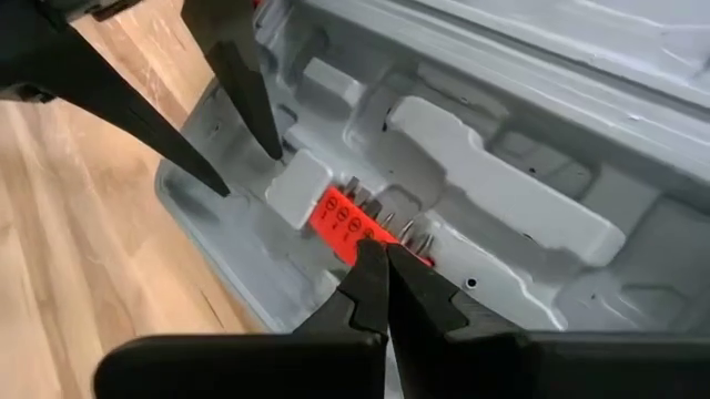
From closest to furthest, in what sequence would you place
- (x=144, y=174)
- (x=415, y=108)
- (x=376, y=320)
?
(x=376, y=320) → (x=415, y=108) → (x=144, y=174)

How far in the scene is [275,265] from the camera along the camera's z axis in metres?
0.16

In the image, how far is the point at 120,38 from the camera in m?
0.27

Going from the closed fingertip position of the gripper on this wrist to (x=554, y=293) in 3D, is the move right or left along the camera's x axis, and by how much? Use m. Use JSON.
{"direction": "right", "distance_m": 0.053}

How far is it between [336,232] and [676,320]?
0.353 feet

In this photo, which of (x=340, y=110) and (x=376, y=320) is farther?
(x=340, y=110)

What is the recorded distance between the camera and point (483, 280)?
122 millimetres

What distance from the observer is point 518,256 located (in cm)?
11.9

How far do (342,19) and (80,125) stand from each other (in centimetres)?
23.2

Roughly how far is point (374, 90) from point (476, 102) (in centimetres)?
4.4

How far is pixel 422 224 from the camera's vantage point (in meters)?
0.14

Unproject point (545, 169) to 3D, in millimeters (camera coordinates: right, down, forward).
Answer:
(64, -11, 122)

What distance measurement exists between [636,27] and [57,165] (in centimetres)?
35.5

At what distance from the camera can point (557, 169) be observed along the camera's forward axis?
0.394 feet

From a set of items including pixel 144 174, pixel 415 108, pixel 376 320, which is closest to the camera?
pixel 376 320

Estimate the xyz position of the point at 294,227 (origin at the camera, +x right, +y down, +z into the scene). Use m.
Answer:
(-0.025, 0.011, 0.151)

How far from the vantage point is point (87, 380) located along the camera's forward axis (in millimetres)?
208

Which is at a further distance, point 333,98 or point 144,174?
point 144,174

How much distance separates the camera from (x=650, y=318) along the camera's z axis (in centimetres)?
10.5

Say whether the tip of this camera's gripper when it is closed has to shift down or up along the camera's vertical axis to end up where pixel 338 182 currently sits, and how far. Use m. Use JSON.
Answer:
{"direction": "up", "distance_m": 0.026}

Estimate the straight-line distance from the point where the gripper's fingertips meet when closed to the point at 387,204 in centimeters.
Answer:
3.9

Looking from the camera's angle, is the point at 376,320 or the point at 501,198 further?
the point at 501,198

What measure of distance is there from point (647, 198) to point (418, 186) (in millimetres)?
71

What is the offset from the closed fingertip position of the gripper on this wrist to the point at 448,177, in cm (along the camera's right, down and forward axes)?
(2.3, -2.7, 2.0)

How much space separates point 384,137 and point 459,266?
0.06m

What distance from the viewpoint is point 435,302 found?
7.0 centimetres

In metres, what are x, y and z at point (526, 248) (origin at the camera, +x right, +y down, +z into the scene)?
(0.056, 0.016, 0.117)
